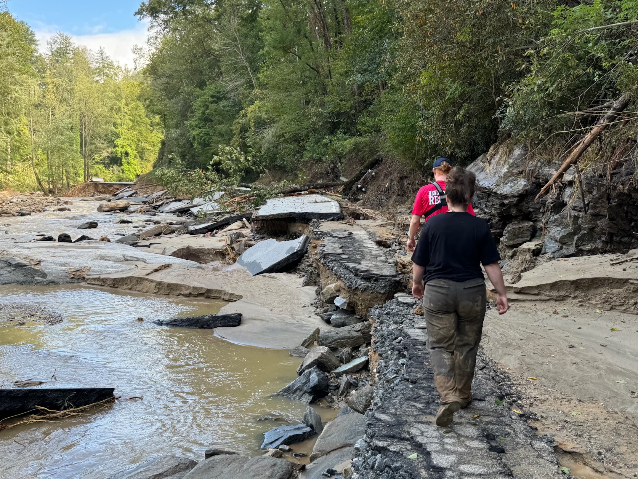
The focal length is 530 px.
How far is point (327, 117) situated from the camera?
23560 mm

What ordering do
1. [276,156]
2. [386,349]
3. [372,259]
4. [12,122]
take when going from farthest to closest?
[12,122], [276,156], [372,259], [386,349]

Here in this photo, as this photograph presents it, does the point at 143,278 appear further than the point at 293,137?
No

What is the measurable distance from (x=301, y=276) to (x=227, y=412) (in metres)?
6.01

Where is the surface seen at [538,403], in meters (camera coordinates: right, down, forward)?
(1.76, 1.32, 4.30)

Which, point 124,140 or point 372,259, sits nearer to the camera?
point 372,259

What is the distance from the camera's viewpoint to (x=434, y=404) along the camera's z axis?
403 centimetres

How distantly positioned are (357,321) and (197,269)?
5077 mm

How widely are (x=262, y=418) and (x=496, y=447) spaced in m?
3.04

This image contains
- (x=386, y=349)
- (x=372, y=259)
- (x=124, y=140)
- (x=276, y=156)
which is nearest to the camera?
(x=386, y=349)

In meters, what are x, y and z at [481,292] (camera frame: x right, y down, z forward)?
(1.13, 0.37, 3.72)

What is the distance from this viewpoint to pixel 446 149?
13.3 m

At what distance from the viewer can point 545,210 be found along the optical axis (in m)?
8.86

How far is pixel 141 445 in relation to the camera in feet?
17.0

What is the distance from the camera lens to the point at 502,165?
10.5 metres

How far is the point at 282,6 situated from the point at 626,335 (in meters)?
25.1

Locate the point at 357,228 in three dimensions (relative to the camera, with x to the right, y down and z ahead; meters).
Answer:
(0.92, -0.26, 12.85)

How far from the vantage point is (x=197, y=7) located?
3768cm

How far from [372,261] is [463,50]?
4.70 meters

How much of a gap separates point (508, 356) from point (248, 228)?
11.9 m

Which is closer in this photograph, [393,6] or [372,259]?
[372,259]

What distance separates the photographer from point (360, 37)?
1976cm

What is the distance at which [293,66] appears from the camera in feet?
81.2
